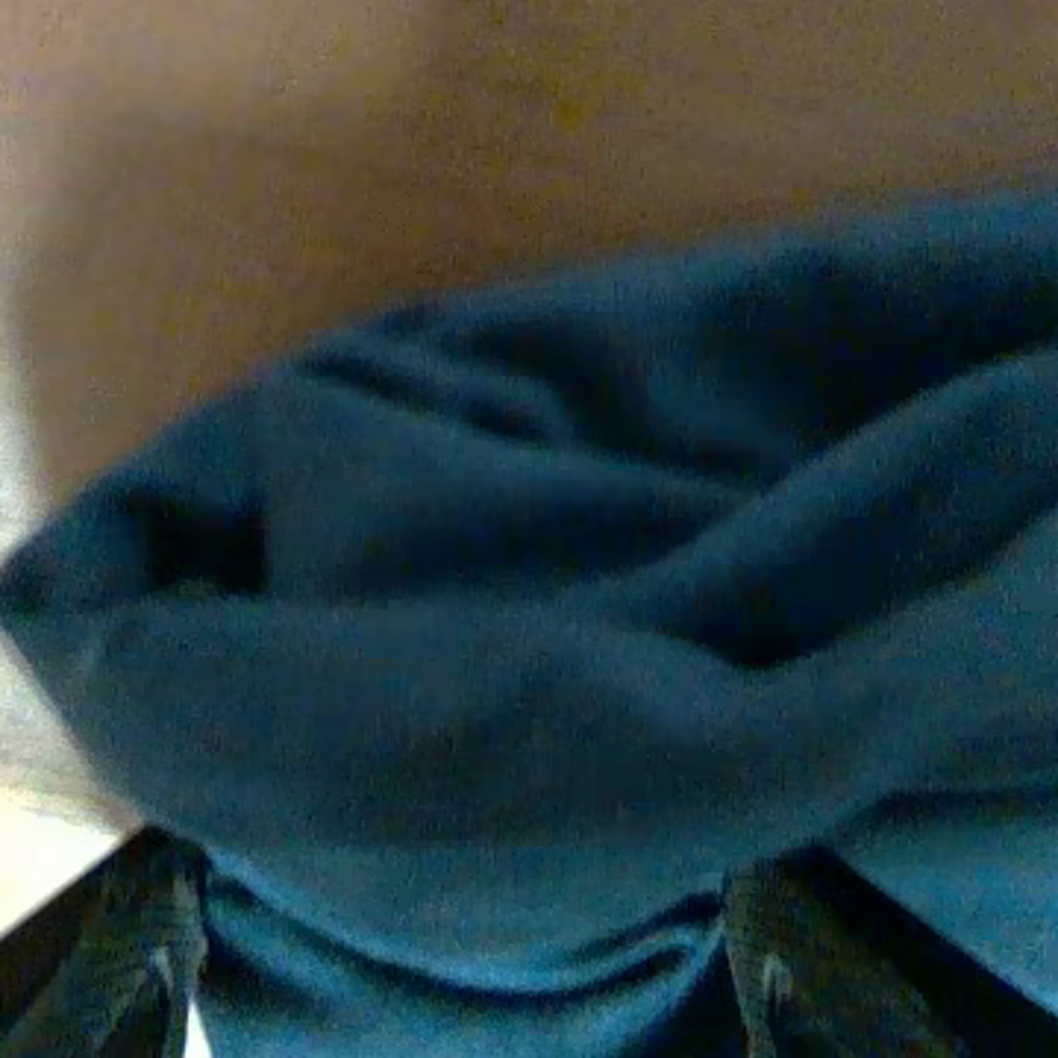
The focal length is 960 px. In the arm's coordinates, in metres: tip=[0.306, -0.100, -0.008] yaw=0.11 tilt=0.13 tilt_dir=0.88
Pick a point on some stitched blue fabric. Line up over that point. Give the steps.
Stitched blue fabric: pixel (847, 533)
Where the gripper would land: (456, 867)
Offset right in the image: about 0.038 m
Offset up in the image: about 0.033 m
Image right, in the arm's axes = (cos(yaw), sin(yaw)) = (cos(0.11), sin(0.11)) = (0.994, 0.110)
Image up, in the arm's axes = (-sin(yaw), cos(yaw)) = (-0.110, 0.994)
Move = offset right * image right + offset up * image up = 0.038 * (0.994, 0.110) + 0.033 * (-0.110, 0.994) = (0.034, 0.037) m
Target = tip + move = (0.306, -0.100) + (0.034, 0.037) = (0.340, -0.063) m
Length of the move = sqrt(0.034^2 + 0.037^2) = 0.050 m
Lined up already (within 0.02 m)? 0.050 >= 0.02, so no
